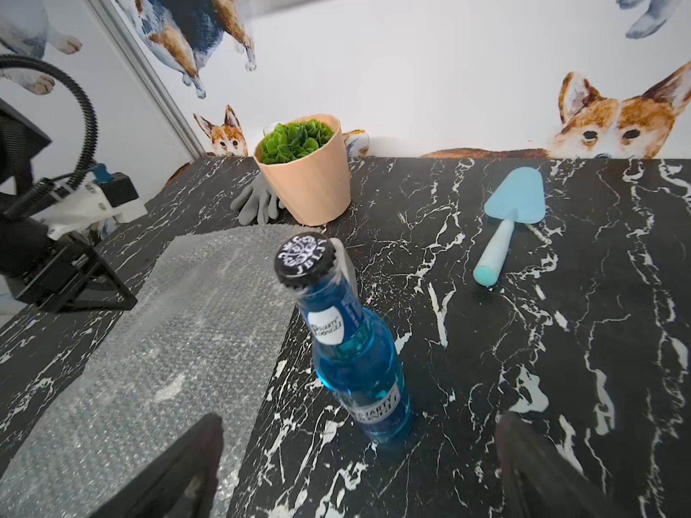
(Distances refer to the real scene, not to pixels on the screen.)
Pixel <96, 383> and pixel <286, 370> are 0.29 m apart.
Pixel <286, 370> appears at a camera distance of 0.34 m.
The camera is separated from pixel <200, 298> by 0.47 m.
